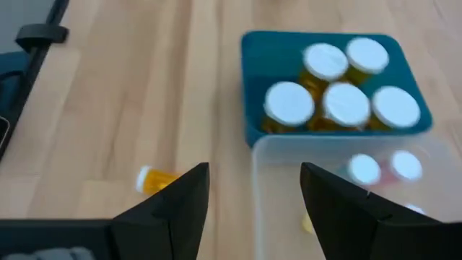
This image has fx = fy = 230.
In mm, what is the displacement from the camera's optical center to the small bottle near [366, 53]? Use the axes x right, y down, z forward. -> 146, -85, 252
